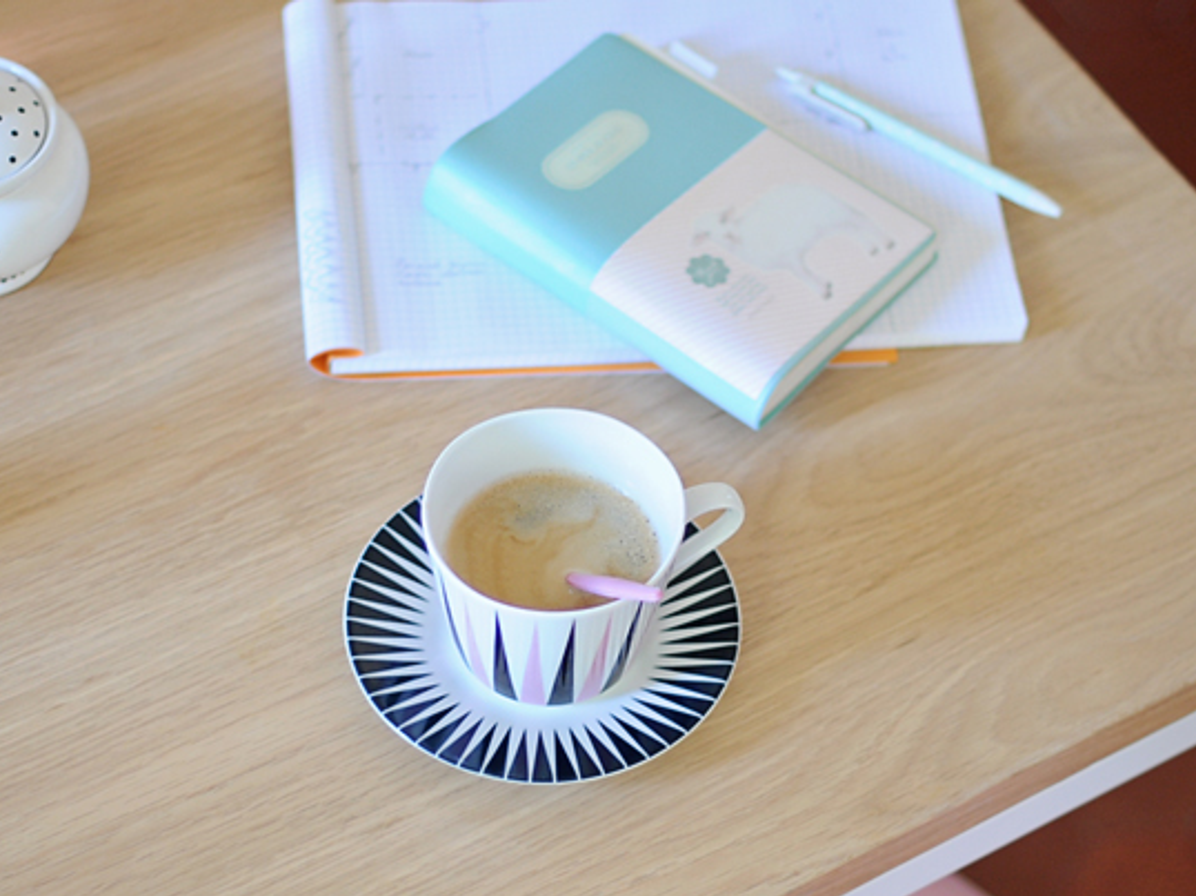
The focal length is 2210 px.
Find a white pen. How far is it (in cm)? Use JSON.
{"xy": [914, 141], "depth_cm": 92.9}
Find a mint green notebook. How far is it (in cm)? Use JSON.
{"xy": [679, 223], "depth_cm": 87.3}
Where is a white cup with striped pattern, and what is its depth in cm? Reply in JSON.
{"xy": [563, 632], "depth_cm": 74.2}
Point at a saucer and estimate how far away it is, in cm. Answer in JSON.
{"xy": [514, 728], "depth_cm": 78.6}
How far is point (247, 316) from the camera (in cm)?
88.4
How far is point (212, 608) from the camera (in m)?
0.815
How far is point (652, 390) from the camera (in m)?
0.873
